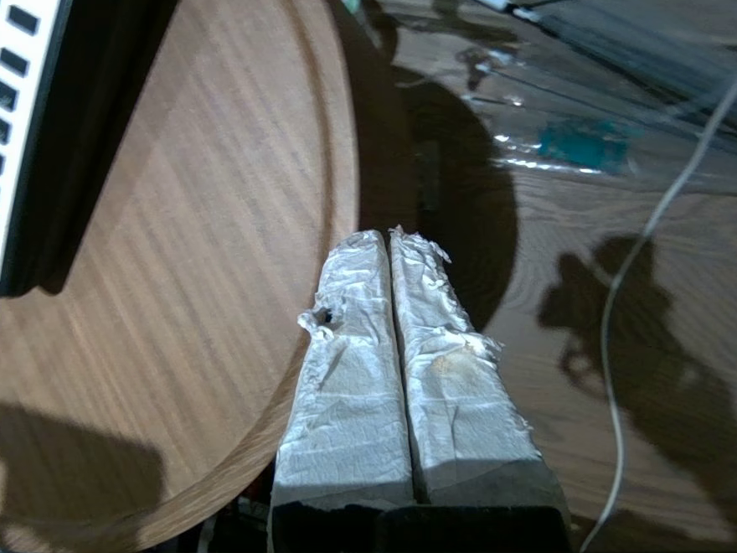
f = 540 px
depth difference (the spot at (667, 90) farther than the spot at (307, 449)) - 19.7 inches
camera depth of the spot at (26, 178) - 8.9 inches
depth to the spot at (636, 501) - 32.1 inches
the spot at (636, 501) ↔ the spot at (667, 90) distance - 23.3 inches
